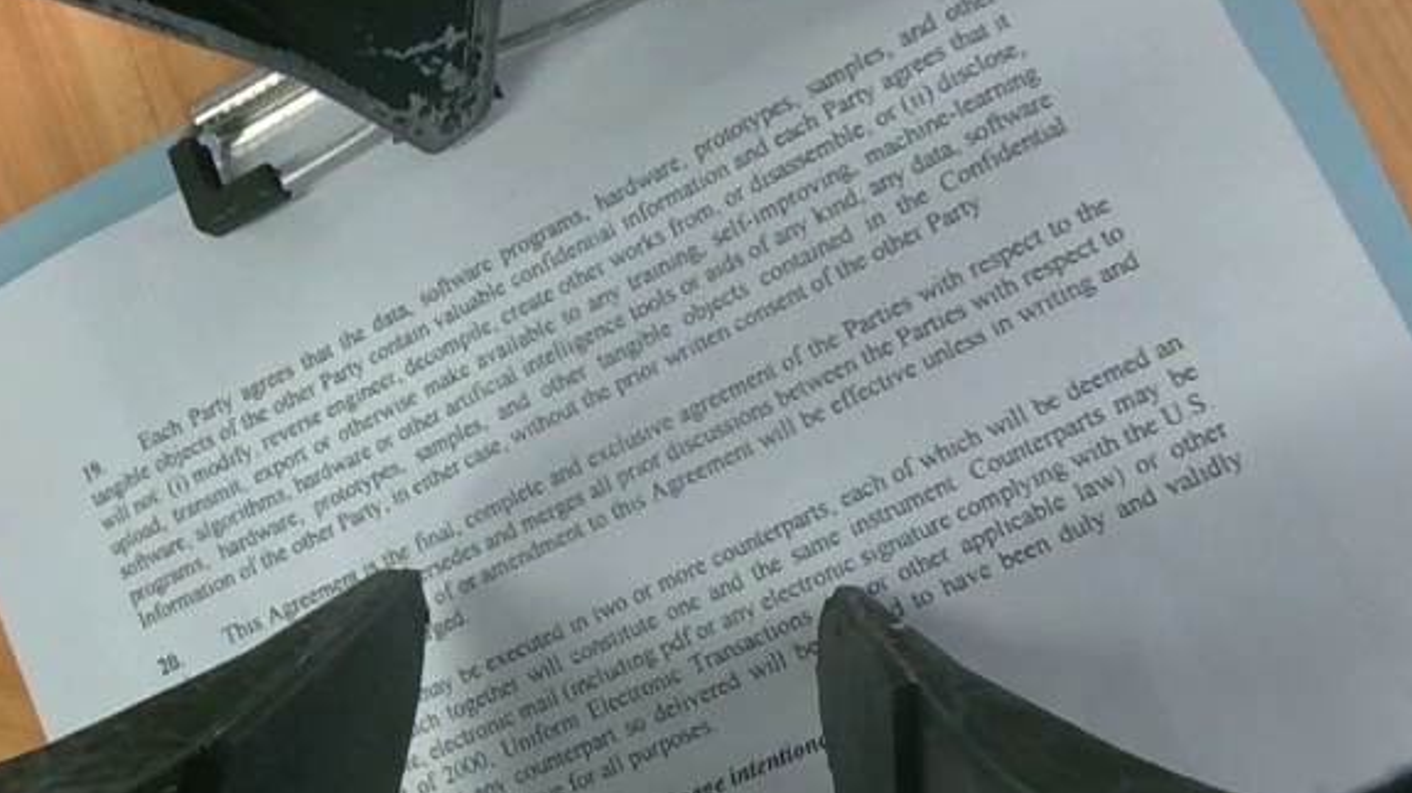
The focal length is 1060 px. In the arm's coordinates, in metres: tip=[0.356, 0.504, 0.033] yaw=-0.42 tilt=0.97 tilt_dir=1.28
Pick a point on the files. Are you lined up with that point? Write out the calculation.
Files: pixel (806, 332)
Where the gripper would land, going straight down: (630, 597)
Offset right in the picture ~ 0.028 m
Offset up in the picture ~ 0.039 m
Picture right, in the arm's axes = (cos(yaw), sin(yaw)) = (cos(-0.42), sin(-0.42)) = (0.913, -0.408)
Picture up, in the arm's axes = (-sin(yaw), cos(yaw)) = (0.408, 0.913)
Move = offset right * picture right + offset up * picture up = 0.028 * (0.913, -0.408) + 0.039 * (0.408, 0.913) = (0.041, 0.024) m
Target = tip + move = (0.356, 0.504) + (0.041, 0.024) = (0.397, 0.528) m
Distance to move = sqrt(0.041**2 + 0.024**2) = 0.048 m
Lined up (within 0.02 m)? 0.048 >= 0.02, so no
